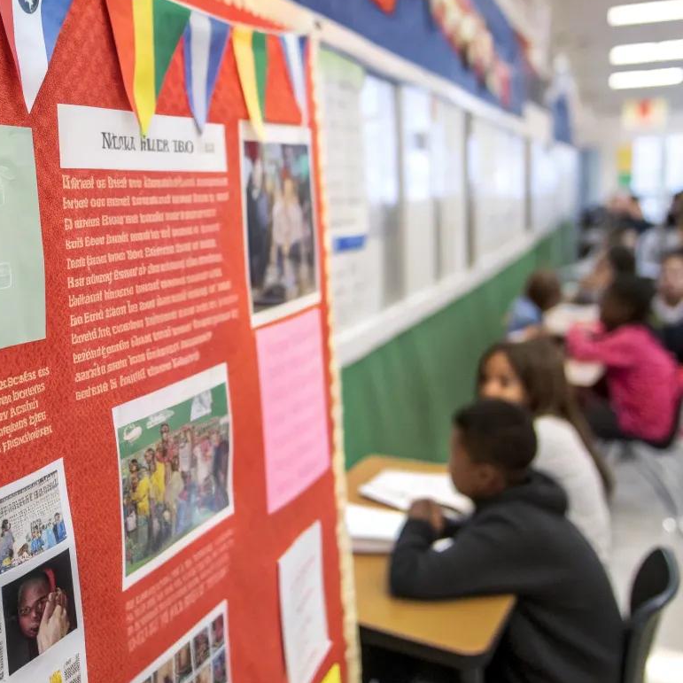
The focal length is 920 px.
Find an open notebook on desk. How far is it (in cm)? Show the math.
Location: (414, 489)
Endpoints: (362, 484), (471, 501)
Size in the image = √((471 - 362)² + (501 - 484)²) = 110 px
Actual size ≈ 28.2 cm
Distance = focal length · actual size / size in the image = 920 · 28.2 / 110 = 235.9 cm
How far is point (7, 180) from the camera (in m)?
0.959
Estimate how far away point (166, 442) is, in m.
1.187
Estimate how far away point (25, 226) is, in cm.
97.4
